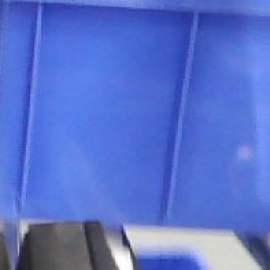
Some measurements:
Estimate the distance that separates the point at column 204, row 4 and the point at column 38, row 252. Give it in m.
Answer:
Looks like 0.370 m.
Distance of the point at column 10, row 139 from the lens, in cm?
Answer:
Depth: 46.7 cm.
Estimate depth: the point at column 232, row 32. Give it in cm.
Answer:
Looks like 46.3 cm.
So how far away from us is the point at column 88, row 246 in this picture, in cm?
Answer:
It's about 10.1 cm away.
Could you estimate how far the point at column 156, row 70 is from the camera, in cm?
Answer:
I'd say 46.7 cm.
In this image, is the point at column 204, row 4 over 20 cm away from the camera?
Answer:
Yes
